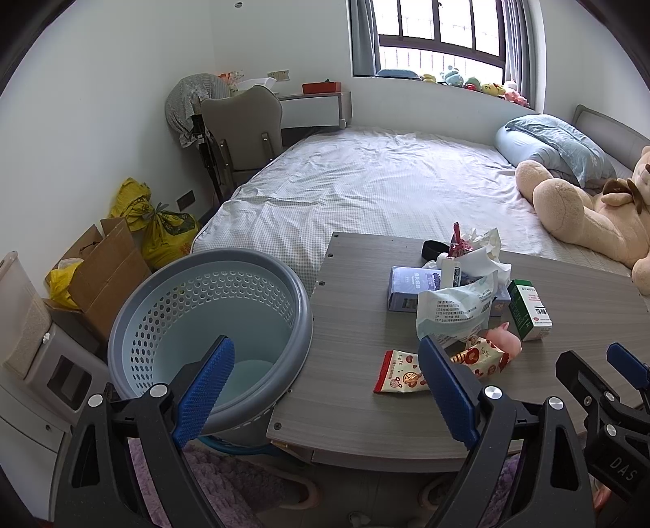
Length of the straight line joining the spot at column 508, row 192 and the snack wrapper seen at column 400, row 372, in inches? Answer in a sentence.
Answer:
The segment joining the spot at column 508, row 192 and the snack wrapper seen at column 400, row 372 has a length of 37.0 inches.
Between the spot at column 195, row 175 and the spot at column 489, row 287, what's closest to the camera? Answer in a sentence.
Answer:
In the depth comparison of the spot at column 195, row 175 and the spot at column 489, row 287, the closer one is the spot at column 489, row 287.
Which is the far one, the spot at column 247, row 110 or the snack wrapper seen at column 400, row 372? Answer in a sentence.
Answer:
Of the spot at column 247, row 110 and the snack wrapper seen at column 400, row 372, the one with the larger depth is the spot at column 247, row 110.
